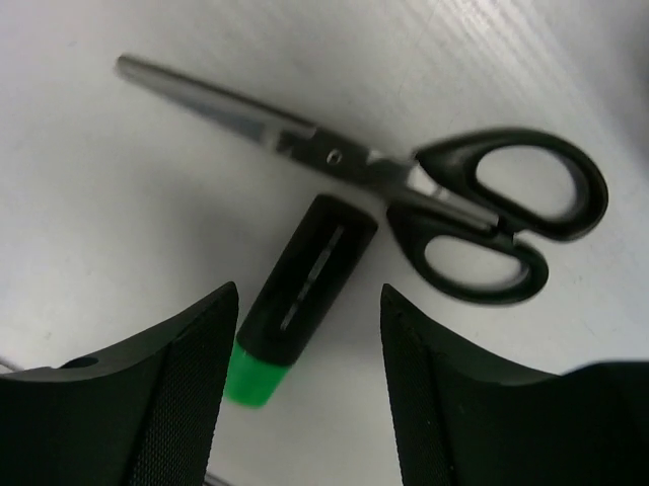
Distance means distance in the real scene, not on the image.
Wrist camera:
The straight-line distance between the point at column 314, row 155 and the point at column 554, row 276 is 10 cm.
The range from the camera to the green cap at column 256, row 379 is 17 cm.
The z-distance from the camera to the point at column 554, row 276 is 15 cm.
